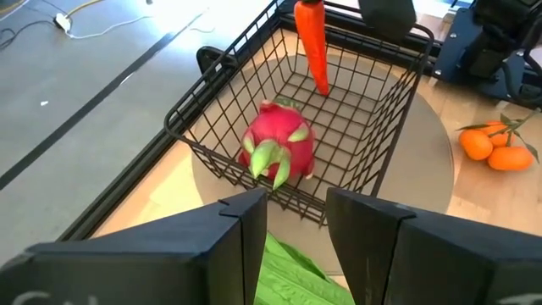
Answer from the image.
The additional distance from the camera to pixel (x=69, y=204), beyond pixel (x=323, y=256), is 93.4 cm.
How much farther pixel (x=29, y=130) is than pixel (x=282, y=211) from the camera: 115.9 cm.
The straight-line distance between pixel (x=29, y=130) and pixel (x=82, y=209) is 68.6 cm.
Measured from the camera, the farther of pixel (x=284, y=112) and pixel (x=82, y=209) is pixel (x=82, y=209).
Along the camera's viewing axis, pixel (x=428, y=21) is 55.5 cm out.
